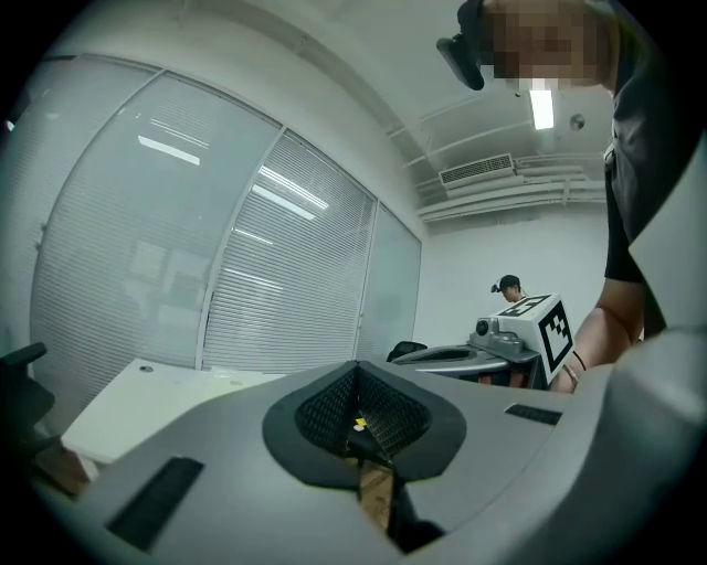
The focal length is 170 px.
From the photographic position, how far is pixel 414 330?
2.029m

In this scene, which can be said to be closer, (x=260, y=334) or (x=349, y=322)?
(x=260, y=334)

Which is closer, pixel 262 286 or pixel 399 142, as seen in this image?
pixel 262 286

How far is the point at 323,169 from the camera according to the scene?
114.6cm

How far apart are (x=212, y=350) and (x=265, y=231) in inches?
27.69

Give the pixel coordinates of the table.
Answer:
(134, 403)

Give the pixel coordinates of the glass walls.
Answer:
(277, 266)

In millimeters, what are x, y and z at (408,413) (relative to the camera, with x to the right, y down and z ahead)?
(25, 63, 65)

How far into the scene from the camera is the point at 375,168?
156.7cm

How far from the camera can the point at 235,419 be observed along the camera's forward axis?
0.050 m

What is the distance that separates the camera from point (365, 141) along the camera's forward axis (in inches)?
57.98

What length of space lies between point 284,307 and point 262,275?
22.8 cm

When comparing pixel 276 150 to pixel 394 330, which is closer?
pixel 276 150

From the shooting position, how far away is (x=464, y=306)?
180.1 cm

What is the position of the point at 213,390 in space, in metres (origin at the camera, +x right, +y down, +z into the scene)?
(-0.578, 0.446, 0.489)

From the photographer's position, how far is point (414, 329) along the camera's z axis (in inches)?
79.98

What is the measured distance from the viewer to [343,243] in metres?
1.273

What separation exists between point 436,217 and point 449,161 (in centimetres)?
84.6

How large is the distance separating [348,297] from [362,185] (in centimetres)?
103.2
